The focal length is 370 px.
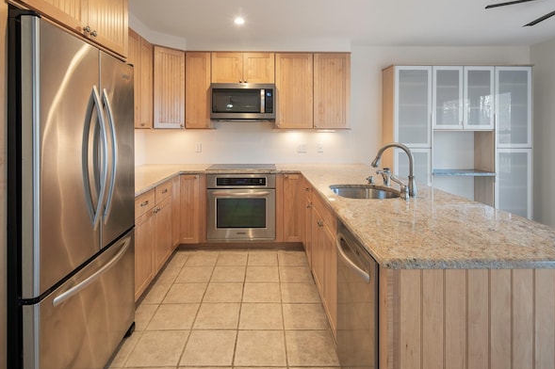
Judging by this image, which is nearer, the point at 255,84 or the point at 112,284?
the point at 112,284

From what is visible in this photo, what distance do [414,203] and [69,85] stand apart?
5.57ft

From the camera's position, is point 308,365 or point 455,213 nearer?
point 455,213

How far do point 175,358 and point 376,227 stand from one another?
1416mm

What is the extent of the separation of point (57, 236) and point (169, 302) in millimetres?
1585

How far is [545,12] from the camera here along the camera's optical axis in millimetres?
3665

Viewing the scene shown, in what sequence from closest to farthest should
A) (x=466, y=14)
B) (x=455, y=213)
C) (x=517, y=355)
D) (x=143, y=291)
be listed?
(x=517, y=355) → (x=455, y=213) → (x=143, y=291) → (x=466, y=14)

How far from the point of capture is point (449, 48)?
478 cm

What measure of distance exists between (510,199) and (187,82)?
13.7ft

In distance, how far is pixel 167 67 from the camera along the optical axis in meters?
4.19

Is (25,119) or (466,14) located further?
(466,14)

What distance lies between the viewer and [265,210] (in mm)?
4138

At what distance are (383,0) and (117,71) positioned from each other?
2459 mm

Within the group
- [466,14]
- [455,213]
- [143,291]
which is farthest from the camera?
[466,14]

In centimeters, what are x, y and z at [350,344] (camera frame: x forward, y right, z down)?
(156, 31, 69)

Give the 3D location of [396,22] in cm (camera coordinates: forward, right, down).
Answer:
(386, 123, -169)

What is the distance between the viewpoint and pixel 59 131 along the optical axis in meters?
1.38

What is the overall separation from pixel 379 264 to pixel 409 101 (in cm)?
380

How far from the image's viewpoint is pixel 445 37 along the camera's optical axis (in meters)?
4.38

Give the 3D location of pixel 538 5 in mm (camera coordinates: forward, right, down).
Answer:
(3428, 2387, -1641)

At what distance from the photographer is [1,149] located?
3.93 ft

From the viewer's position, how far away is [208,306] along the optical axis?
2.73 metres

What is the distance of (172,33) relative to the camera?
4174mm
